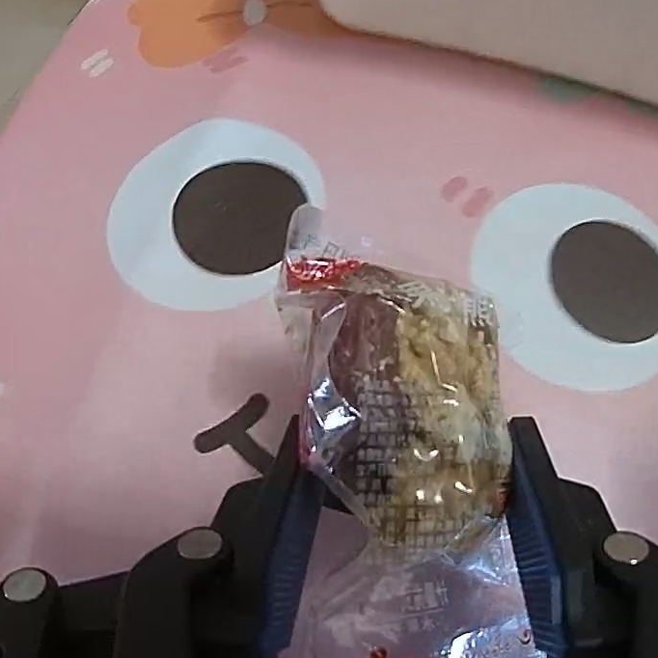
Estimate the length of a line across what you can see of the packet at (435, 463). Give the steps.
Physical size ≈ 3.4 cm
Opposite edges: (315, 471), (511, 458)
Size in the image = √((511 − 315)² + (471 − 458)²) = 196 px
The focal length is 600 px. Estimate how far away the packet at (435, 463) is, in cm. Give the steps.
Distance = focal length × physical size / size in the image = 600 × 3.4 / 196 = 10.4 cm
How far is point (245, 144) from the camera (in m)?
0.181
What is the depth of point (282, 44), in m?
0.204
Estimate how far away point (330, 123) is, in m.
0.187
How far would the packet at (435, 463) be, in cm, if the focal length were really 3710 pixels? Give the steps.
Distance = focal length × physical size / size in the image = 3710 × 3.4 / 196 = 64.4 cm
